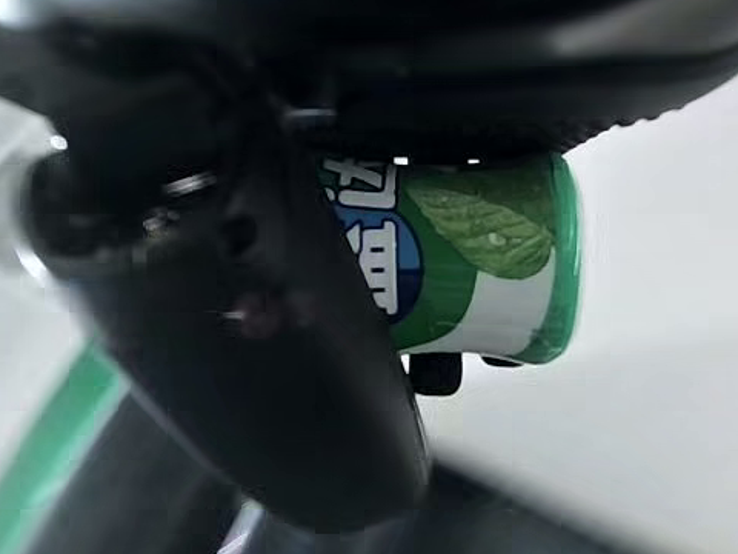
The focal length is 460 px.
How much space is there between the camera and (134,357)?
64mm

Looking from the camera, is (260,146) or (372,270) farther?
(372,270)

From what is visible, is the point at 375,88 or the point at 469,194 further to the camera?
the point at 469,194

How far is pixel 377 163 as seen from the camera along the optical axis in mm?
88

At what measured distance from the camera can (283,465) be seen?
2.93 inches

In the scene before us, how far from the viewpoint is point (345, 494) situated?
0.260ft

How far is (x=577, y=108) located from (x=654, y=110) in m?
0.013

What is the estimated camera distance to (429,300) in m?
0.088

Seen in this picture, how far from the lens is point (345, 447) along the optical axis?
0.074 meters

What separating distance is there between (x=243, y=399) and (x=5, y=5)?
0.175 feet

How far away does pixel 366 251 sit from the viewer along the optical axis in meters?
0.086

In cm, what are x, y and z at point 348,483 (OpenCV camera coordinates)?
(-0.3, 3.5, 7.8)

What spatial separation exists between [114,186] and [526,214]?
6.4cm

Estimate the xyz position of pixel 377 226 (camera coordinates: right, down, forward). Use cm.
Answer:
(0.2, -0.9, 8.6)

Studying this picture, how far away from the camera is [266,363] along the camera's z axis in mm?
65

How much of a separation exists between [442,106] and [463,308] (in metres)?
0.039

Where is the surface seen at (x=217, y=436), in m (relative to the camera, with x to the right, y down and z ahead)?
(-0.022, 0.024, 0.071)

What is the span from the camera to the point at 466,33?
2.19 inches

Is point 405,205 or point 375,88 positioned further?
point 405,205

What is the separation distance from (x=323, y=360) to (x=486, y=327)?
0.123ft
